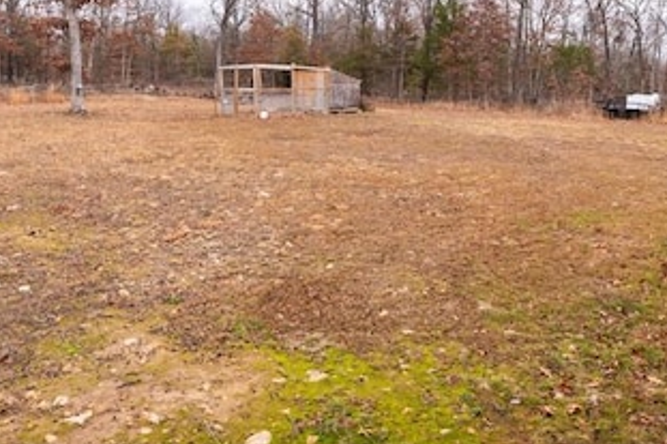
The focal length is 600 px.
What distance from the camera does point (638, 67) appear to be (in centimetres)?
3502

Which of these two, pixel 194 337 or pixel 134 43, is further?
pixel 134 43

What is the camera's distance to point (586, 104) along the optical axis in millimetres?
28060

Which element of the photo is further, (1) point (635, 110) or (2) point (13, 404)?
(1) point (635, 110)

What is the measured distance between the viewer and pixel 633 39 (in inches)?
1330

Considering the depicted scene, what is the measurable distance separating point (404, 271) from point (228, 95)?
17.5 m

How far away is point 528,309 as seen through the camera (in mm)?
4566

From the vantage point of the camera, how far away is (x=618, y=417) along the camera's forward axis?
3.24 meters

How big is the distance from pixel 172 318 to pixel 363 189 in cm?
466

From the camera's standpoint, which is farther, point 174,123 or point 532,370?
point 174,123

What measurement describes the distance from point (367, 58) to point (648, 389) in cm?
3239

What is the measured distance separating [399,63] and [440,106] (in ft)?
17.2

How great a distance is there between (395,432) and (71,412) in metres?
1.60

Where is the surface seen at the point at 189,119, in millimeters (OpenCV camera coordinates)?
(-4691, -3407, 19157)

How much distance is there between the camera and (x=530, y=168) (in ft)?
34.9

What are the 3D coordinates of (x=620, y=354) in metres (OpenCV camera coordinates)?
(1.72, 0.77, 3.90)

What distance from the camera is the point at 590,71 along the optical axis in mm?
33392

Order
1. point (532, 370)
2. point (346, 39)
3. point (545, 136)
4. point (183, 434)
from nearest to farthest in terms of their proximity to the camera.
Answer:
point (183, 434) < point (532, 370) < point (545, 136) < point (346, 39)

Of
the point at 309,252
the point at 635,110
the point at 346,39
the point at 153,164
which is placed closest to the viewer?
the point at 309,252

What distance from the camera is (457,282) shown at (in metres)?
5.08

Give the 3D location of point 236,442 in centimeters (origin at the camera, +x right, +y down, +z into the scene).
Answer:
(-45, 99, 294)

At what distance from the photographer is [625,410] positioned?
329cm

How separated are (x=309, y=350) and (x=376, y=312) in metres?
0.77
